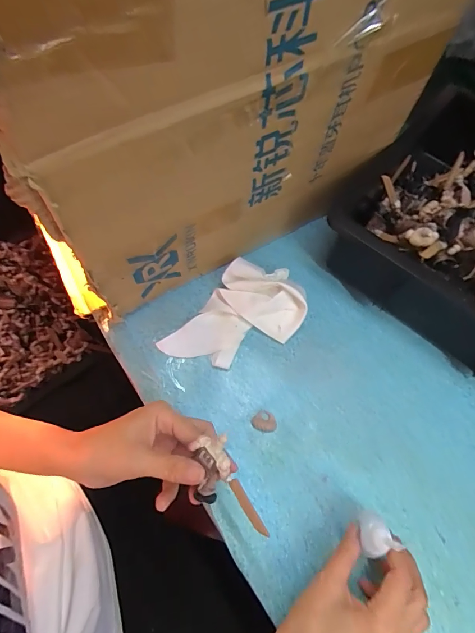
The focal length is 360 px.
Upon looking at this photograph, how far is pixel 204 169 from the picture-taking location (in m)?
0.278

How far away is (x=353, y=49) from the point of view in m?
0.256

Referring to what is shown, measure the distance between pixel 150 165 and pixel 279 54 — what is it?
4.28 inches

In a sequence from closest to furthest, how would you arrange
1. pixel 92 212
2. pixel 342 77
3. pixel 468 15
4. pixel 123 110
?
pixel 123 110
pixel 92 212
pixel 342 77
pixel 468 15

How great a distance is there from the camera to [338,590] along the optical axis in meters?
0.276

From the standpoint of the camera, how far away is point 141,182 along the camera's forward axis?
255 mm

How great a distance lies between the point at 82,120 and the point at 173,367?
253 mm

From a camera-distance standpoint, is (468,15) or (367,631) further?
(468,15)

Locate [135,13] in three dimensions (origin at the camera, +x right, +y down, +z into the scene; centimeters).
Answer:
(-4.8, -14.4, 17.1)

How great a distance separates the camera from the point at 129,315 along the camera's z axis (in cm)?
40.9

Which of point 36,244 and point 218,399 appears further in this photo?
point 36,244

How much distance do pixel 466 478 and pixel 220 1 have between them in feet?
1.445

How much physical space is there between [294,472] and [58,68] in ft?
1.172

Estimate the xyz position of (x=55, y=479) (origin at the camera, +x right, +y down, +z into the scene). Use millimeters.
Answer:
(-205, 184, 407)

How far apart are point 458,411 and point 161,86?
0.406 metres

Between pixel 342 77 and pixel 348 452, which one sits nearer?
pixel 342 77

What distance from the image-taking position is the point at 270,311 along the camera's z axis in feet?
1.323

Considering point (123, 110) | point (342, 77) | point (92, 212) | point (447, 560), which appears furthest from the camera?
point (447, 560)

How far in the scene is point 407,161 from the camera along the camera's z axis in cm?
42.4

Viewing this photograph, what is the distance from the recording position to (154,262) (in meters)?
0.343

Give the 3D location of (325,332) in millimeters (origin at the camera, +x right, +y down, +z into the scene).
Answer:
(102, 19, 418)

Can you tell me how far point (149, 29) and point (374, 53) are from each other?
18.3cm

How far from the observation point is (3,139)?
18.2 centimetres
